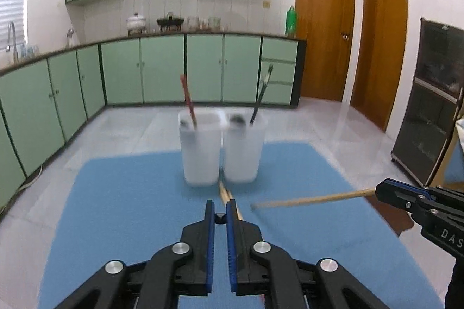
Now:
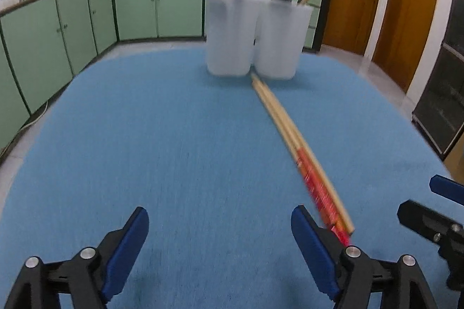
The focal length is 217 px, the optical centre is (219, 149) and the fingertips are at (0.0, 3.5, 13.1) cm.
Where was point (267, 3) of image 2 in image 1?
[226, 129]
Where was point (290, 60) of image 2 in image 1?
[250, 167]
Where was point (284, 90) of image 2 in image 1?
[247, 195]
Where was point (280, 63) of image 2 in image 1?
[242, 170]
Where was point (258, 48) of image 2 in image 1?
[224, 156]
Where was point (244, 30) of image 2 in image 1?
[210, 151]
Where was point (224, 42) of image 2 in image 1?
[195, 160]
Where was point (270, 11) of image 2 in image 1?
[230, 135]
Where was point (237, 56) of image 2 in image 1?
[207, 169]
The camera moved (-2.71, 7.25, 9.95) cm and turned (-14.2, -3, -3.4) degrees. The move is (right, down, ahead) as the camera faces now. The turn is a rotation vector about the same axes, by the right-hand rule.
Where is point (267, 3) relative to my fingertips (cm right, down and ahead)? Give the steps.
Match in image 1: (226, 129)
Lens distortion: too large to triangulate
Depth by eye ≈ 22.9 cm
Right of the camera ≈ 6.2 cm
Down from the camera ≈ -19.0 cm
Offset = (right, down, depth) - fingertips = (6.2, -19.0, 22.9) - (0.0, 3.5, 13.1) = (6.2, -22.5, 9.8) cm
Would the fingertips close on that exact spot? no
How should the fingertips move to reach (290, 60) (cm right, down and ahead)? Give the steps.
Match in image 1: (250, 167)
Lens distortion: too large to triangulate
Depth by eye ≈ 29.2 cm
Right of the camera ≈ 10.7 cm
Down from the camera ≈ -13.4 cm
Offset = (right, down, depth) - fingertips = (10.7, -13.4, 29.2) - (0.0, 3.5, 13.1) = (10.7, -16.9, 16.1) cm
Would the fingertips close on that exact spot? no
